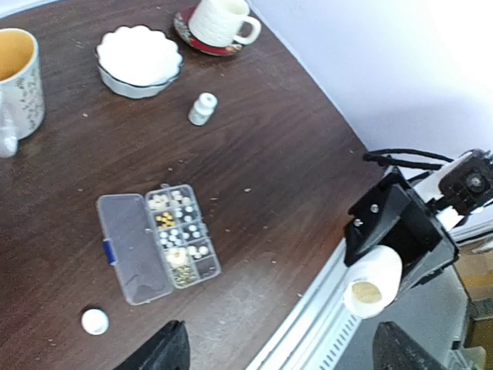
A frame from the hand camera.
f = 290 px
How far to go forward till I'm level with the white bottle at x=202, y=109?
35.3 cm
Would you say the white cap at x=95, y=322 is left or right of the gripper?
Left
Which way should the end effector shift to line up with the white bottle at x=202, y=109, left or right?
Left
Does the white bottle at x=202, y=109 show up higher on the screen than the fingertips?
Yes
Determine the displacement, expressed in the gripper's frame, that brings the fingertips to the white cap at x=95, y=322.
21.1 cm left / 15.4 cm down / 10.6 cm forward
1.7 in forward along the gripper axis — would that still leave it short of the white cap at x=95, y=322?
Yes
